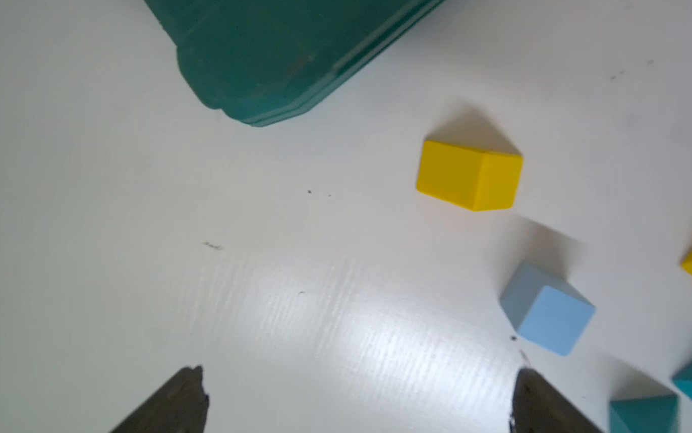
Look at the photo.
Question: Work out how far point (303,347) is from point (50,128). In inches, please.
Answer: 7.9 inches.

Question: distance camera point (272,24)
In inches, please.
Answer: 5.1 inches.

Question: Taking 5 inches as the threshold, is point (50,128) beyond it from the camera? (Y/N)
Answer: Y.

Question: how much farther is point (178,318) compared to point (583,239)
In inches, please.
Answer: 1.8 inches.

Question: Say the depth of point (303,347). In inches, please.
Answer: 8.9 inches.

